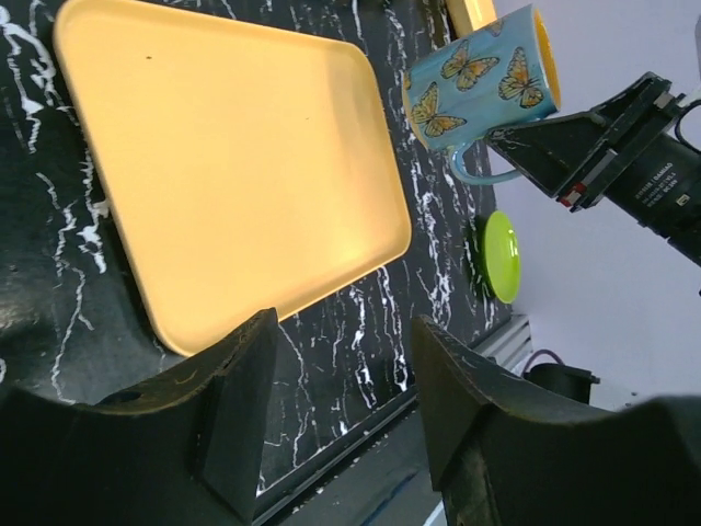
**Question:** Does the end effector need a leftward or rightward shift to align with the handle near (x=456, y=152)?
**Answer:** That's right.

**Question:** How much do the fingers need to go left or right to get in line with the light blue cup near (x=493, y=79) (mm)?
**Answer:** Just about 109 mm to the right.

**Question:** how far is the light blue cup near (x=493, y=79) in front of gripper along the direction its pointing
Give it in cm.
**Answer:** Approx. 23.9 cm.

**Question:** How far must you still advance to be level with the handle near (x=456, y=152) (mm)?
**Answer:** About 246 mm, forward only.

